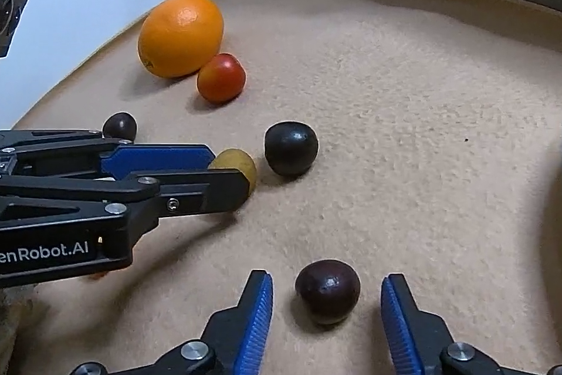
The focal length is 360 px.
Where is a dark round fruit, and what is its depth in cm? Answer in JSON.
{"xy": [328, 291], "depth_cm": 12.2}
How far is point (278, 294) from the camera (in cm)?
14.1
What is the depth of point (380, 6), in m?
0.258
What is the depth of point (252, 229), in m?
0.163
